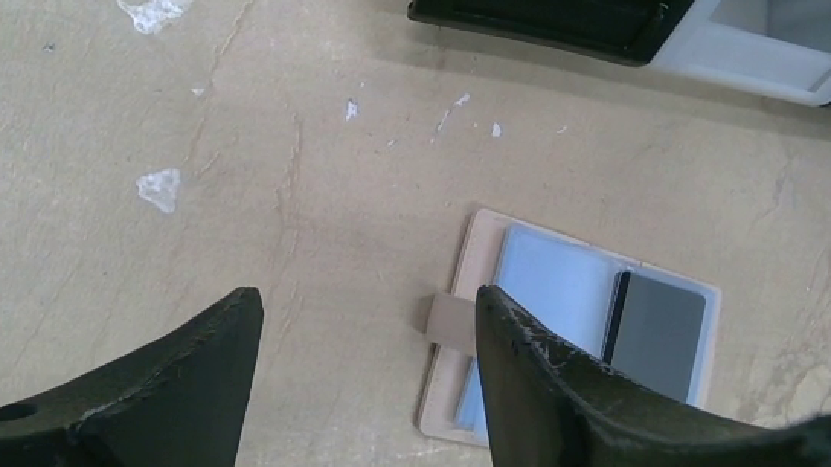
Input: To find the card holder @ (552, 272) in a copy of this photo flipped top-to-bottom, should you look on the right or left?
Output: Right.
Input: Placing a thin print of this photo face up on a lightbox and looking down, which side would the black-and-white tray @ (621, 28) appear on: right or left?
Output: Right.
